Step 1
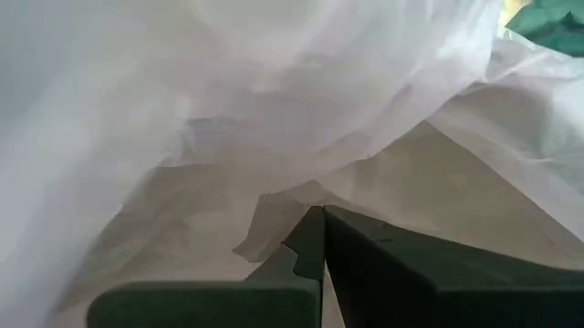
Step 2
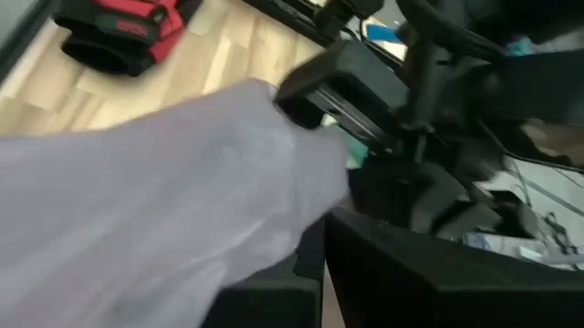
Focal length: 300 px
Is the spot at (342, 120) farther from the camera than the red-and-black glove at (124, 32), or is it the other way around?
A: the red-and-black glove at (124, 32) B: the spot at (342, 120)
A
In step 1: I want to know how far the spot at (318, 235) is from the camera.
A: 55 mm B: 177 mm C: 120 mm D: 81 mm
D
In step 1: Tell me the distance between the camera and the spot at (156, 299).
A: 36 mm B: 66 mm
A
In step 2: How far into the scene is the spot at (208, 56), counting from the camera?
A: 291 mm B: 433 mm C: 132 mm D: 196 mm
B
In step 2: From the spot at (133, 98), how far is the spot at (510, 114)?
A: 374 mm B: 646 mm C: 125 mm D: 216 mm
A
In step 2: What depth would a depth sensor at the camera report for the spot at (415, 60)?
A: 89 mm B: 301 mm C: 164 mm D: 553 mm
C
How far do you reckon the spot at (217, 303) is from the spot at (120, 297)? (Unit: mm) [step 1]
12 mm
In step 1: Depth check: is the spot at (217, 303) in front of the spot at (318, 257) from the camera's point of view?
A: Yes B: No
A
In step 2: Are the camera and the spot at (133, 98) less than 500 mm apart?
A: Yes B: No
A
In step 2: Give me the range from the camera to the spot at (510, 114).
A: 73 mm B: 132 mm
B
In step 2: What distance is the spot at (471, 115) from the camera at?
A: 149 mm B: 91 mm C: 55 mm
A
